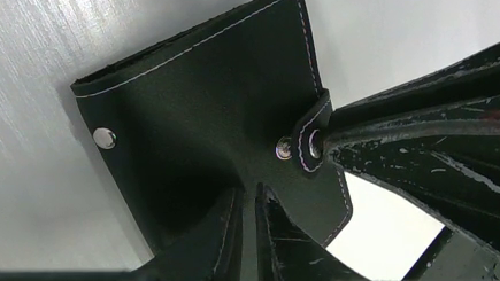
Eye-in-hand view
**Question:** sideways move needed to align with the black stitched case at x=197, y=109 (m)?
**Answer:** Left: 0.015 metres

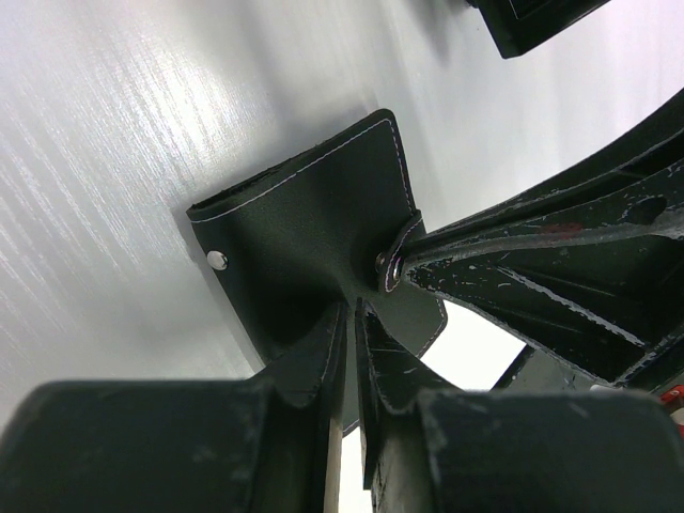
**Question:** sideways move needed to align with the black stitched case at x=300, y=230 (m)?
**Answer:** Left: 0.016 metres

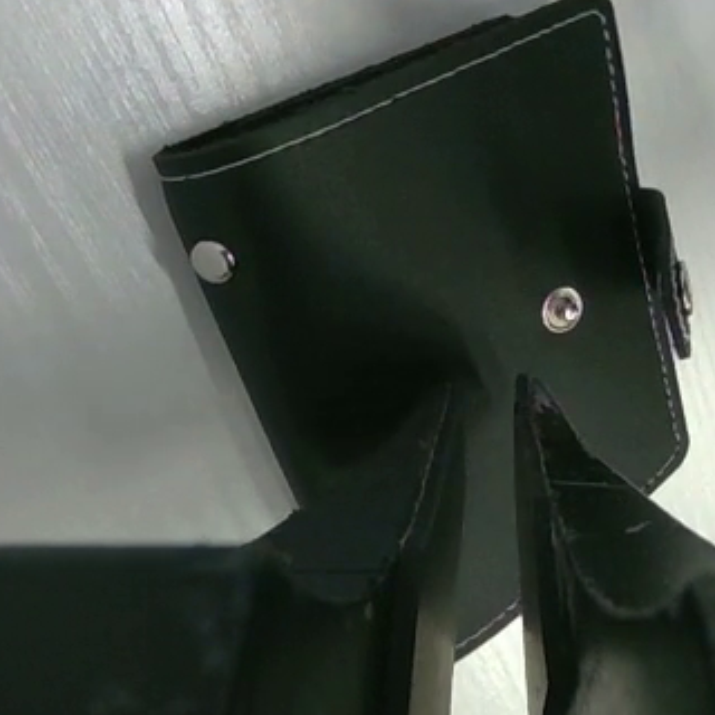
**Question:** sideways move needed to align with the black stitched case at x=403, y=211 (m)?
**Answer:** Left: 0.013 metres

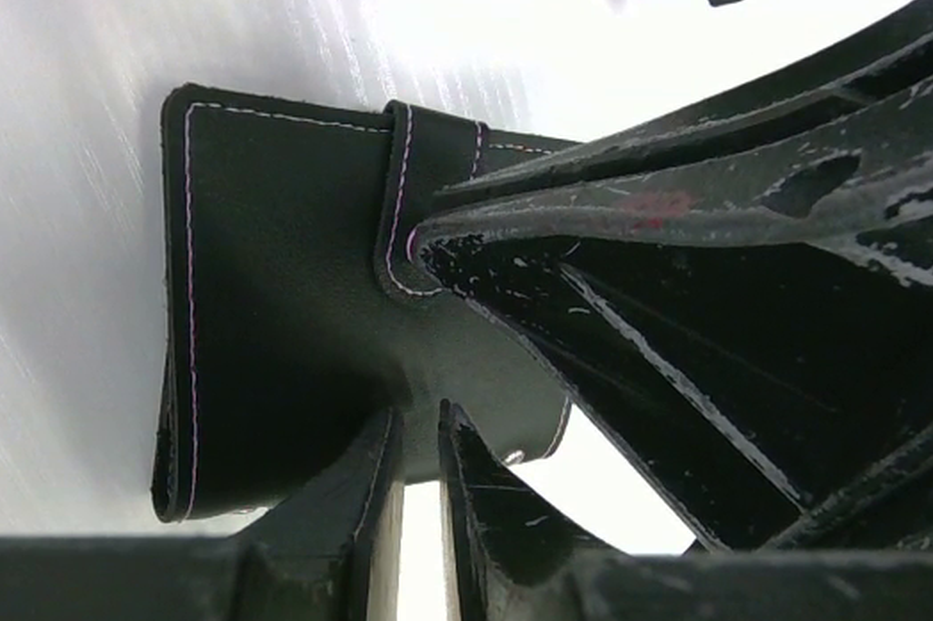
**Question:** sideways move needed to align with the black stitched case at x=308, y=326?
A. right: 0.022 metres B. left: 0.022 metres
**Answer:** B. left: 0.022 metres

